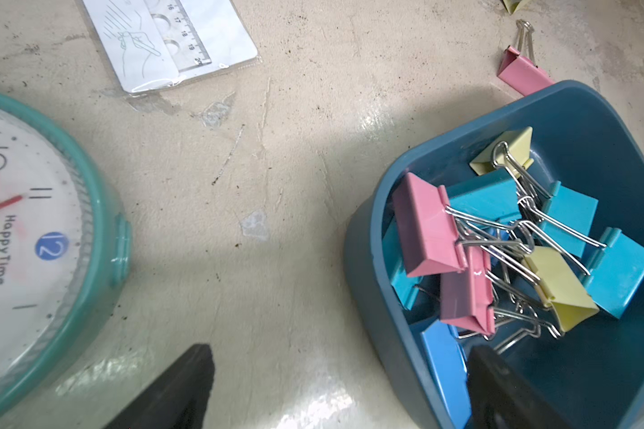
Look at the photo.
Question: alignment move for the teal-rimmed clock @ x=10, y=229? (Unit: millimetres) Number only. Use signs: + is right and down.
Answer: (-119, -29)

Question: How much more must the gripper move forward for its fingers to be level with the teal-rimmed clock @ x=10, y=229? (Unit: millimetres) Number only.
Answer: 27

